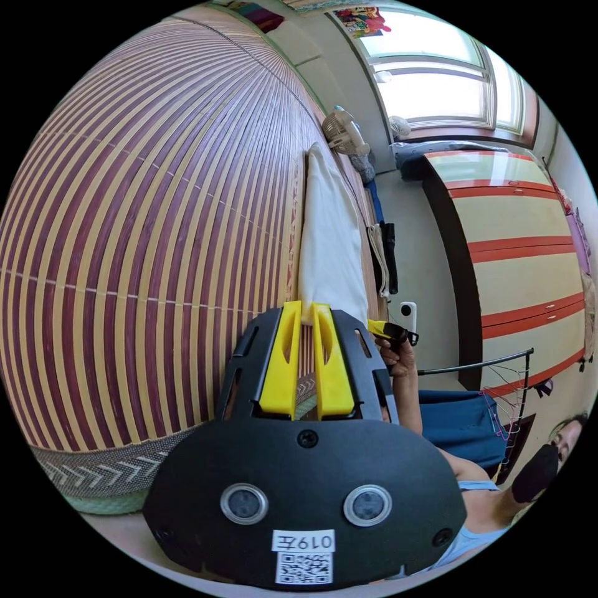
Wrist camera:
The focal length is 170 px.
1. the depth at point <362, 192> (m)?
It's 1.28 meters away.
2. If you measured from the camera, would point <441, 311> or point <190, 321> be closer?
Point <190, 321> is the nearer one.
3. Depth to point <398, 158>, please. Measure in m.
Somewhere near 1.19 meters.
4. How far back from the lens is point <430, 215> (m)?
About 1.42 meters.
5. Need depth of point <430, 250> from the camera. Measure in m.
Somewhere near 1.43 meters.
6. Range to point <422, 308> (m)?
That's 1.44 meters.
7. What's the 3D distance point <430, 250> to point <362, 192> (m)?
About 0.88 meters, straight-line.
